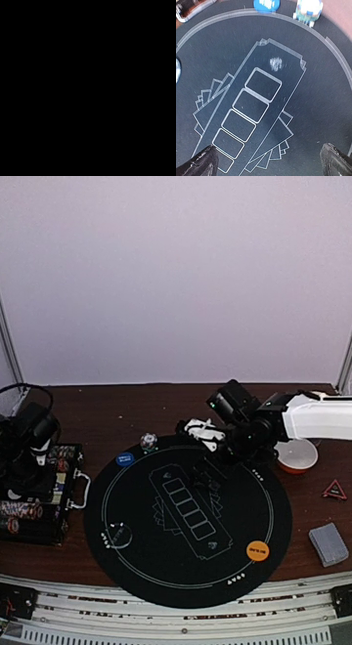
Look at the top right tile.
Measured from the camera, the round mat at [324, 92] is 0.172 meters away.
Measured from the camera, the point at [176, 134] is 0.182 meters away.
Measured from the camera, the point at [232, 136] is 0.175 meters away.
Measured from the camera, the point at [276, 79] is 0.180 meters away.
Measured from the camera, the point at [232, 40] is 0.192 meters away.
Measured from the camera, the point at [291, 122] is 0.171 meters away.
